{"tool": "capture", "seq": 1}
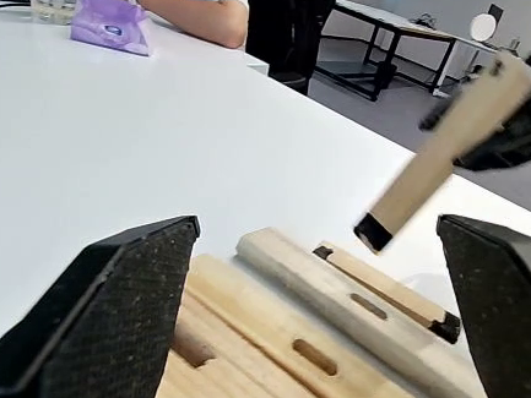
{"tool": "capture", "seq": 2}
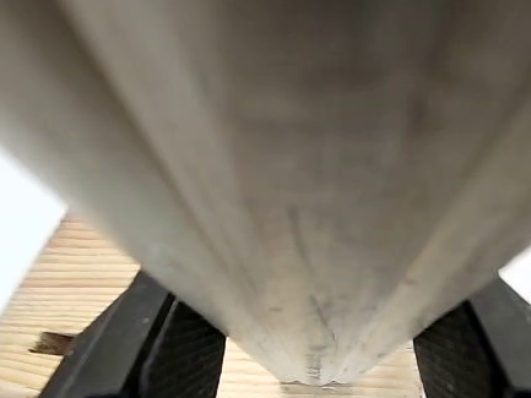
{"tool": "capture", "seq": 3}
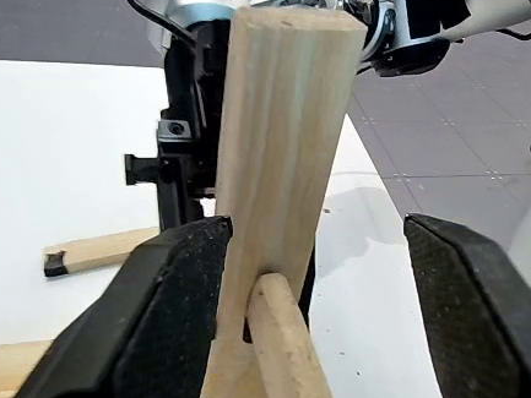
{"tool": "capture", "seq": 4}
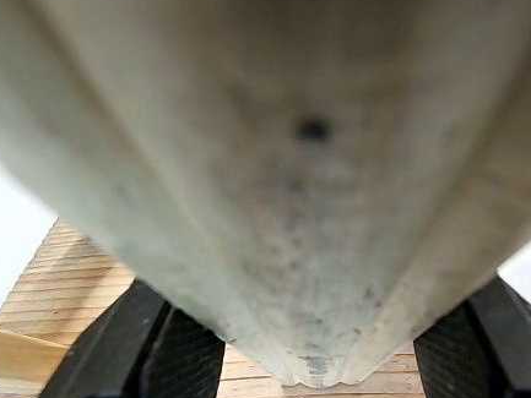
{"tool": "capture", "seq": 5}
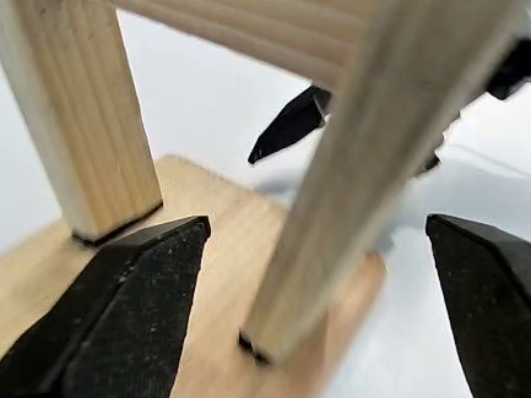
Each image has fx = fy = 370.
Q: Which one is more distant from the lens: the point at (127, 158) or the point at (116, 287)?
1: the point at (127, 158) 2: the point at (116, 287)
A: 1
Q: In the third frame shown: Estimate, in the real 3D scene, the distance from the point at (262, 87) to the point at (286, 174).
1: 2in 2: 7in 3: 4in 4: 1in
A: 4
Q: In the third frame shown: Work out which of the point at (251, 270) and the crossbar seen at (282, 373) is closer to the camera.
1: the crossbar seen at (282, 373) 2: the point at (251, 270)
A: 1
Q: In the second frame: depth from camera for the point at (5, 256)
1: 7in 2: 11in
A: 2
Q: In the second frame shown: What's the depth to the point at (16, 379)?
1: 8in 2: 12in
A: 1
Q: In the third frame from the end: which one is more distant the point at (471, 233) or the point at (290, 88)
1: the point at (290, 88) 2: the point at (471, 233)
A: 1
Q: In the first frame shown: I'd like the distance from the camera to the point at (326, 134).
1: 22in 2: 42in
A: 1
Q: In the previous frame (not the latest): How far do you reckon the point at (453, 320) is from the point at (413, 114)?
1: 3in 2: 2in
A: 2
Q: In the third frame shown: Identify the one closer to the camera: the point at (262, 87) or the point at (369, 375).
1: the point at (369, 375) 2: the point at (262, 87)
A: 2
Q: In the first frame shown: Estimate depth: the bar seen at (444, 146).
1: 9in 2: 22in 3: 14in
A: 1
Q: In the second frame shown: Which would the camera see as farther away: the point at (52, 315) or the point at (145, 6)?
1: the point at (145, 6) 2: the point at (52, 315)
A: 2
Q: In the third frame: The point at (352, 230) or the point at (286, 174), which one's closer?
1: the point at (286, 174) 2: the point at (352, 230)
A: 1
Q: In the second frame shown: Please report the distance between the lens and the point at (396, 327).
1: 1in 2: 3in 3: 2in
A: 2
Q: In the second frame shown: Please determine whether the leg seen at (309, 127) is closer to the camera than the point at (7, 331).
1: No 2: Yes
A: 2
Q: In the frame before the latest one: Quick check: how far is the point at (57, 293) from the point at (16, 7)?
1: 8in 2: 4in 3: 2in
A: 1
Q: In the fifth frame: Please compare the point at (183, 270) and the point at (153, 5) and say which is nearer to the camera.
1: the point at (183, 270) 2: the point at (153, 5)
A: 1
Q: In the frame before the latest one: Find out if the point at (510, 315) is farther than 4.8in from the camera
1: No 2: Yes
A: 1
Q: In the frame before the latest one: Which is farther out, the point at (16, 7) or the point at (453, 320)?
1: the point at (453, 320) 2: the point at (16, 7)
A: 1
